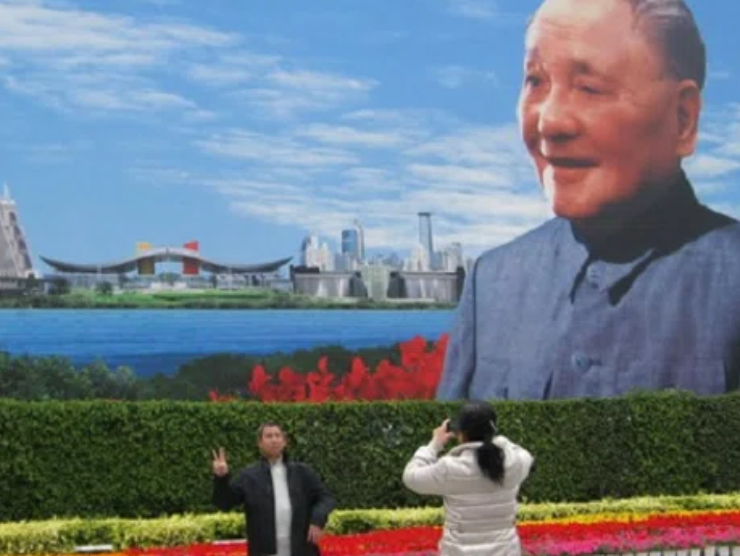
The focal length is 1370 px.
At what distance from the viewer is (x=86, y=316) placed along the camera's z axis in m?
19.3

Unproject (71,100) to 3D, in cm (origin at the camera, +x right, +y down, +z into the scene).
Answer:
(-432, -257, 1958)

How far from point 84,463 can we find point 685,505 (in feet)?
23.5

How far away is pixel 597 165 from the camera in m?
22.1

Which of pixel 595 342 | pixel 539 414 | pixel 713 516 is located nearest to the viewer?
pixel 713 516

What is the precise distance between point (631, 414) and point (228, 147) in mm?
6994

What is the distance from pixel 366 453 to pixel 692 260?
307 inches

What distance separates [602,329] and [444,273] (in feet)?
8.43

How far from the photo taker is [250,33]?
814 inches

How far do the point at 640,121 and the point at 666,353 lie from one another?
385 centimetres

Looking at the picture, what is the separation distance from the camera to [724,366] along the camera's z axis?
21888 mm

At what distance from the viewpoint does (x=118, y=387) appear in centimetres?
1919

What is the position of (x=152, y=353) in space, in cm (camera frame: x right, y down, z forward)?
(-312, 109, 1951)

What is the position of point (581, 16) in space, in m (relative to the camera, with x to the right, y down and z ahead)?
(3.42, -4.24, 22.49)

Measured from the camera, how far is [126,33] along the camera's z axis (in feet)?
65.7

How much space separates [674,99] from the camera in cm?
2298

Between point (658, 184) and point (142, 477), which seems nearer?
point (142, 477)

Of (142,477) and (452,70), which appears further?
(452,70)

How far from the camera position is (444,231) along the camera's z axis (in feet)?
70.2

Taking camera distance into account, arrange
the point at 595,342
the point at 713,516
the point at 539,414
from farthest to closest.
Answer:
the point at 595,342
the point at 539,414
the point at 713,516

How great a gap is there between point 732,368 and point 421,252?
5264mm

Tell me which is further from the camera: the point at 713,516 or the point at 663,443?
the point at 663,443

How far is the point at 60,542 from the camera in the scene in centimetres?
1287
